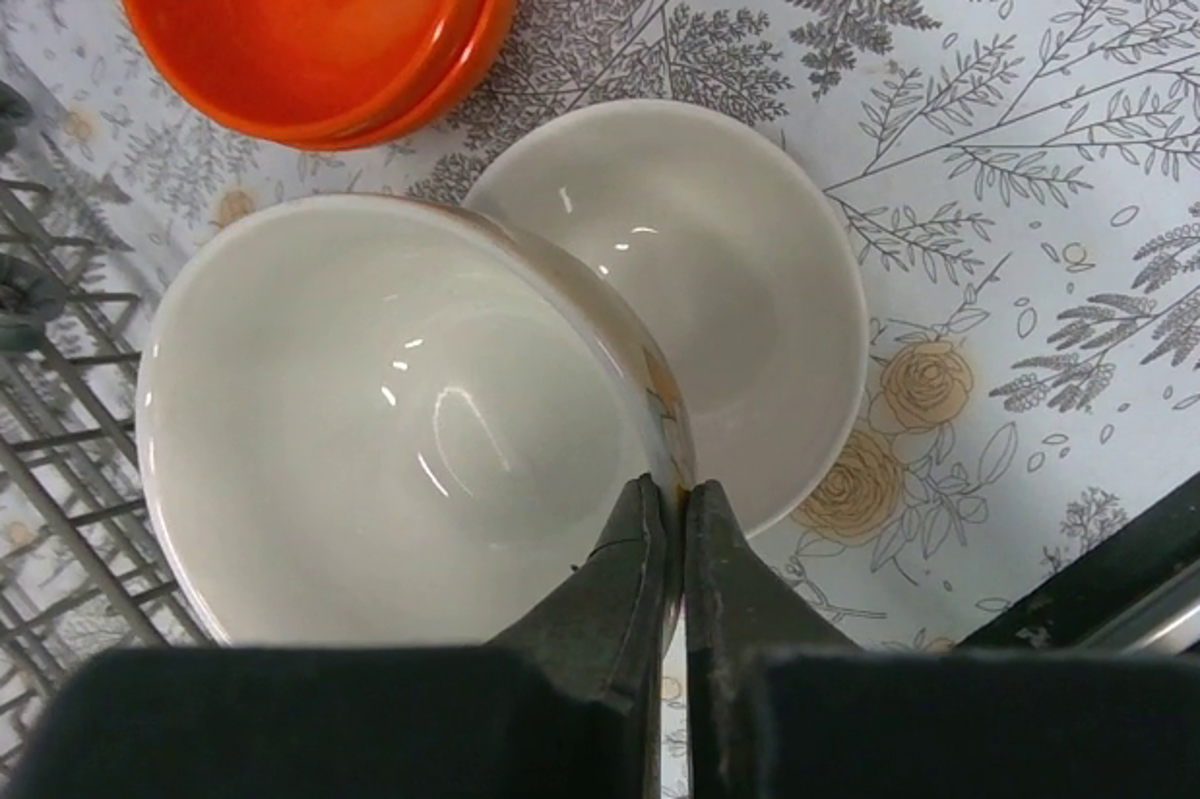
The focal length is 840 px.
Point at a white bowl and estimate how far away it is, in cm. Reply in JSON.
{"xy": [648, 183], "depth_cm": 24.1}
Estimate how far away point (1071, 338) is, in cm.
24.7
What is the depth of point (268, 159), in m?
0.306
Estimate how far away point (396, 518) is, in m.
0.195
